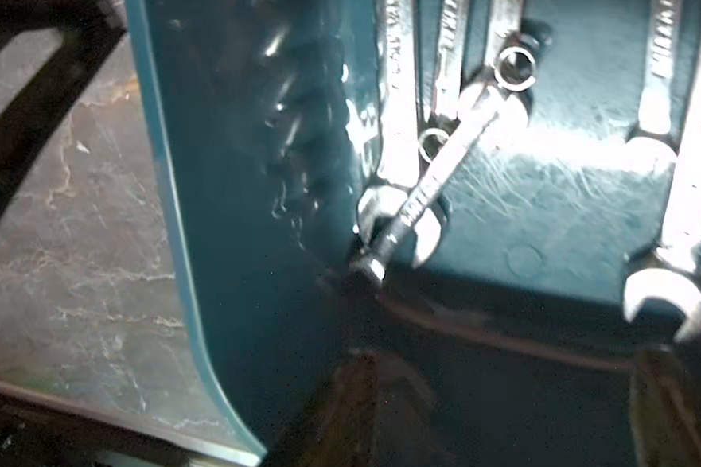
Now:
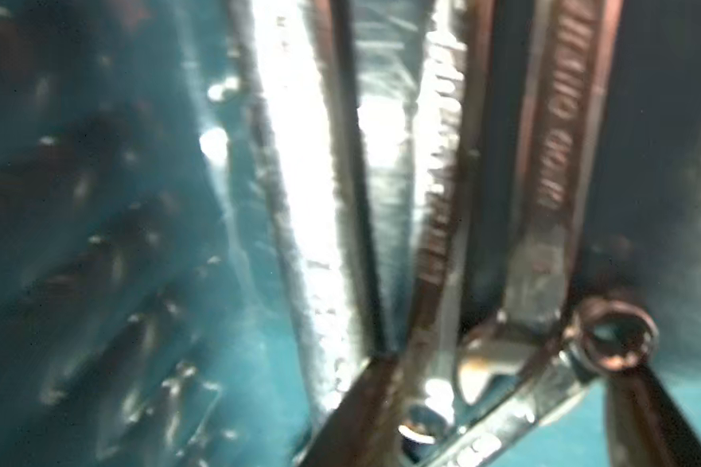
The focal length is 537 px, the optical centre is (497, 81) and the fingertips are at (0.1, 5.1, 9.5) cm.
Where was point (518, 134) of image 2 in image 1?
out of view
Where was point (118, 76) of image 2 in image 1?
out of view
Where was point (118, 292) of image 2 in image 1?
[299, 24]
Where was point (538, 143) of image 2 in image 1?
out of view
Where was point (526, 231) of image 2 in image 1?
[495, 11]
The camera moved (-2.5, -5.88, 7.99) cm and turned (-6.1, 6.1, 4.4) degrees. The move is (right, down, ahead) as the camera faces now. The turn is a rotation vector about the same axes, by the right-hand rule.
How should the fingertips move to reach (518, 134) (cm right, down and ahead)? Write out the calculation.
Match in image 1: out of view, so can't triangulate
Depth by eye ≈ 7.7 cm
Right of the camera = (x − centre x) × depth ÷ focal length = (518 − 497) × 7.7 ÷ 537 = 0.3 cm
Down from the camera = (y − centre y) × depth ÷ focal length = (134 − 81) × 7.7 ÷ 537 = 0.8 cm
Offset = (right, down, depth) − fingertips = (0.3, 0.8, 7.7) − (0.1, 5.1, 9.5) = (0.2, -4.3, -1.8) cm
If I closed now, would that point be between the fingertips? no
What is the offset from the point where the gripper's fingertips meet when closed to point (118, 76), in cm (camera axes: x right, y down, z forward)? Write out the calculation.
Match in image 1: out of view, so can't triangulate
Depth by eye ≈ 7.7 cm
Right of the camera = (x − centre x) × depth ÷ focal length = (118 − 497) × 7.7 ÷ 537 = -5.4 cm
Down from the camera = (y − centre y) × depth ÷ focal length = (76 − 81) × 7.7 ÷ 537 = -0.1 cm
Offset = (right, down, depth) − fingertips = (-5.4, -0.1, 7.7) − (0.1, 5.1, 9.5) = (-5.5, -5.2, -1.8) cm
If I closed now, would that point be between the fingertips? no
